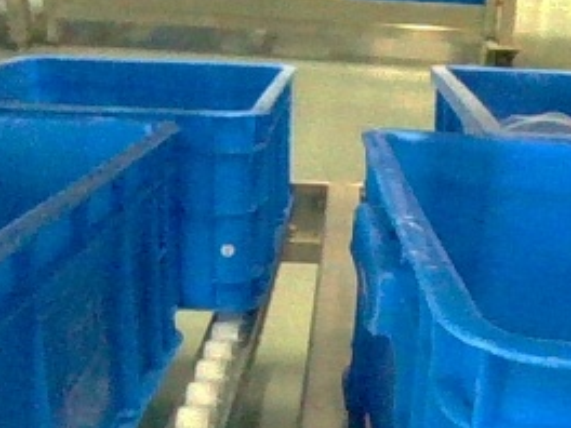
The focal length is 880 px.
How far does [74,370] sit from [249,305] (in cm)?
29.0

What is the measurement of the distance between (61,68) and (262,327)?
47.0 cm

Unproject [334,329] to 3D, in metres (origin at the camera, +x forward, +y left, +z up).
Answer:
(0.635, -0.036, -0.085)

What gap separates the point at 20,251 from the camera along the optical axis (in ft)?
1.128

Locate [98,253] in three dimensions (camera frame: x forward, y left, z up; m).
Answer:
(0.446, 0.092, -0.021)

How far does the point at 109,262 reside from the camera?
466mm

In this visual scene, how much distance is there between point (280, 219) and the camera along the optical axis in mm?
771

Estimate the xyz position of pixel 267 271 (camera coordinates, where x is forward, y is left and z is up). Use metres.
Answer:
(0.726, 0.014, -0.048)

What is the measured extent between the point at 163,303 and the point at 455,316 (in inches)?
14.59

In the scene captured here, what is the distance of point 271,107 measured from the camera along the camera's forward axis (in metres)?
0.734

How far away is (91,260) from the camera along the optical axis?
0.433m

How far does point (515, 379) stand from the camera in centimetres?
22.8

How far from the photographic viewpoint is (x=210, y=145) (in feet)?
2.157

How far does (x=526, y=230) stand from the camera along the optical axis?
56.3 centimetres

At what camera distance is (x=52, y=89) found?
3.455ft
